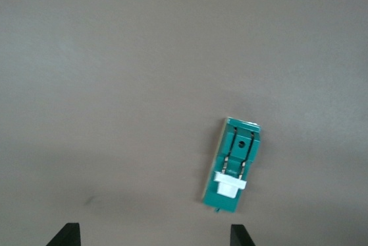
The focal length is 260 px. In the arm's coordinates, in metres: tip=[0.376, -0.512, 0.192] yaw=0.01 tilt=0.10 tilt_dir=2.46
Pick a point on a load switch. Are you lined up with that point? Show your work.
Load switch: at (234, 172)
Where the gripper would land: (174, 181)
Error right in the image ≈ 0.077 m
Error up in the image ≈ 0.017 m
Image right, in the arm's axes = (cos(yaw), sin(yaw)) = (cos(0.01), sin(0.01)) = (1.000, 0.010)
Image up, in the arm's axes = (-sin(yaw), cos(yaw)) = (-0.010, 1.000)
Move = error right × image right + error up × image up = 0.077 × (1.000, 0.010) + 0.017 × (-0.010, 1.000) = (0.077, 0.018) m
Goal = tip + move = (0.376, -0.512) + (0.077, 0.018) = (0.453, -0.494) m
Length of the move = √(0.077² + 0.018²) = 0.079 m
Lined up (within 0.02 m)? 0.079 ≥ 0.02, so no
